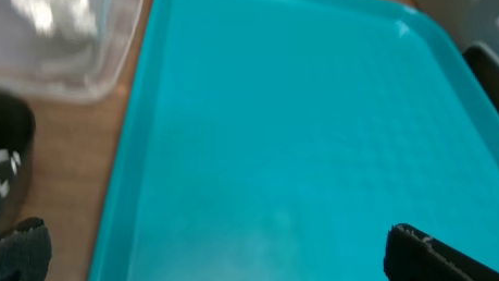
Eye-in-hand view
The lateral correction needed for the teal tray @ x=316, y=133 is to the right.
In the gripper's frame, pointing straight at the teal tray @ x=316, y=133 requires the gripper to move down.
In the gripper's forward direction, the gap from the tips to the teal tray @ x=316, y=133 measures 0.151 m.
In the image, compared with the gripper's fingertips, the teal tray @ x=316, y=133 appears higher.
